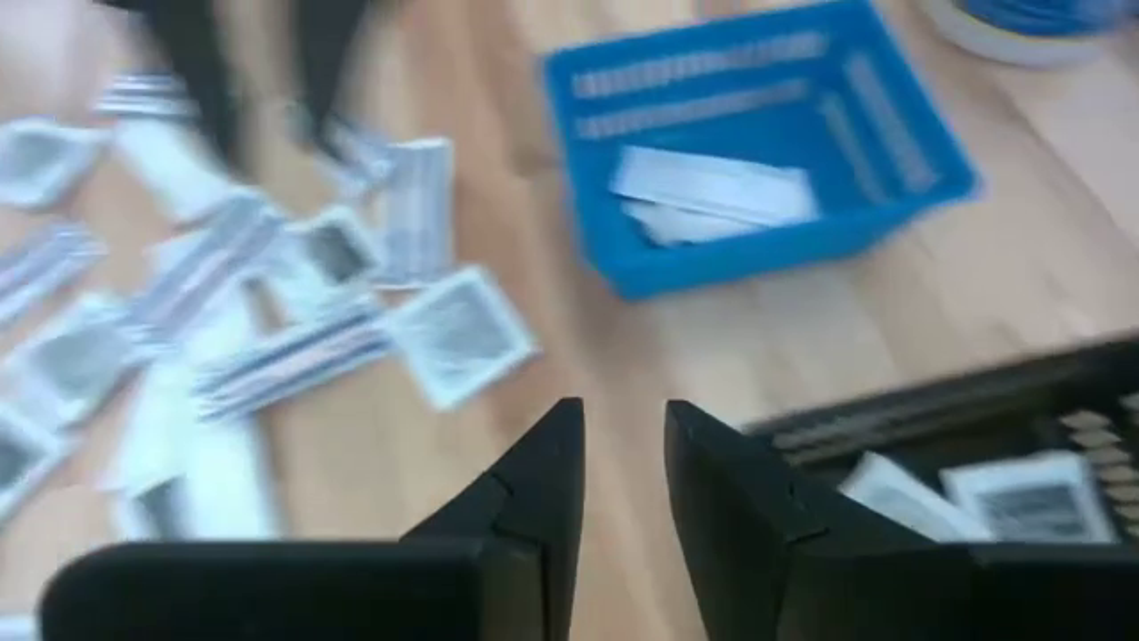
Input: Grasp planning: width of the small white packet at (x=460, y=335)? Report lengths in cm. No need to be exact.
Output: 5 cm
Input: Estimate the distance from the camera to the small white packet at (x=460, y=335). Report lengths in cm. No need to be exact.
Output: 27 cm
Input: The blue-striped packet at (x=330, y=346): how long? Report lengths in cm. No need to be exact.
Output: 9 cm
